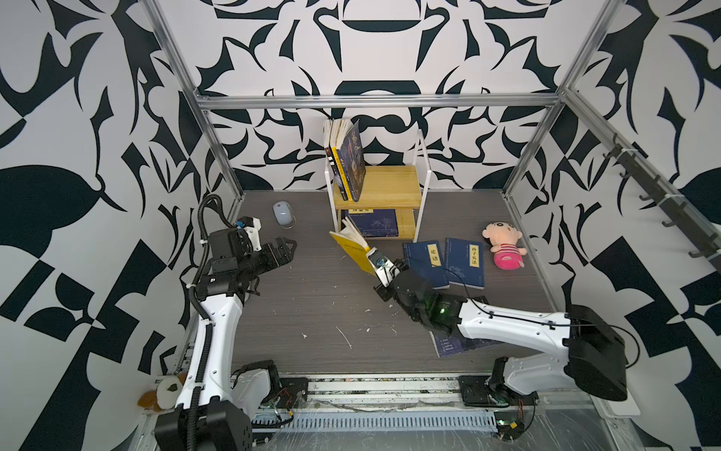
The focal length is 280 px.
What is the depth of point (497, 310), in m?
0.530
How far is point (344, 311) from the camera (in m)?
0.905
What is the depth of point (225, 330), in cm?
47.1
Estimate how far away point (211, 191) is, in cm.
108.1
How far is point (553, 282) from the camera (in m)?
1.011
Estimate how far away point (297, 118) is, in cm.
102.5
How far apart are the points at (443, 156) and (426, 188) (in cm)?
38.7
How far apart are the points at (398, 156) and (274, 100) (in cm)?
51.0
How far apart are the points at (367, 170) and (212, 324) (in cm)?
71.3
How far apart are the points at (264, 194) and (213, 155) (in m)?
0.257
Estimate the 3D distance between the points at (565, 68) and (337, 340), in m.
1.106
